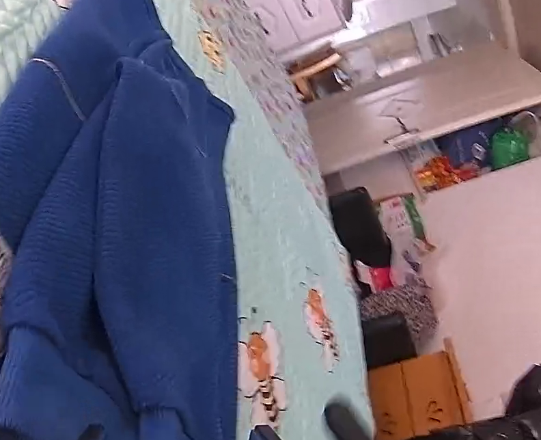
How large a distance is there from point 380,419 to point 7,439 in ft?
4.796

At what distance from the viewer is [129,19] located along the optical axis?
39.7 centimetres

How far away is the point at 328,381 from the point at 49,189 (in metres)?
0.526

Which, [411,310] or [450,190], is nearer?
[411,310]

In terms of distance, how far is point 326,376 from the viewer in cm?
65.7

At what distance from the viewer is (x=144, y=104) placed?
31.4cm

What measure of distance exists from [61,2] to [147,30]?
9.6 cm

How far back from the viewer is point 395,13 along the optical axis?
4.571 meters

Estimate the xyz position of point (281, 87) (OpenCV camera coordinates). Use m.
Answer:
(0.039, -0.381, 1.426)

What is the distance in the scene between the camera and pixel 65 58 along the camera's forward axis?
0.272 metres

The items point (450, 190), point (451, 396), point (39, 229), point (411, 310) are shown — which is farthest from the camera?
point (450, 190)

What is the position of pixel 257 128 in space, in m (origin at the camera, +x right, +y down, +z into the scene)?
(-0.019, -0.151, 0.827)

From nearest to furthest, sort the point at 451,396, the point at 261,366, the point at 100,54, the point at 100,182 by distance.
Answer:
the point at 100,182 < the point at 100,54 < the point at 261,366 < the point at 451,396

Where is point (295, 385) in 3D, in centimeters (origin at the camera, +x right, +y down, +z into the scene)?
(2.9, 17.0, 50.8)

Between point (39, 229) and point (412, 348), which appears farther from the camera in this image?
point (412, 348)

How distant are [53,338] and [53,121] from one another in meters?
0.120

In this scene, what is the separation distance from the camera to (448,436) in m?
1.112

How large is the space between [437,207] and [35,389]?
2670 mm

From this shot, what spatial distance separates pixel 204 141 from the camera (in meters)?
0.460

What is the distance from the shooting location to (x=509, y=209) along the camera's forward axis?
242.1cm

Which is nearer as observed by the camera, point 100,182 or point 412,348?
point 100,182

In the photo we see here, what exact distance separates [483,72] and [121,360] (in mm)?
3259

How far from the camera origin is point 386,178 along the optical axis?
279.0cm
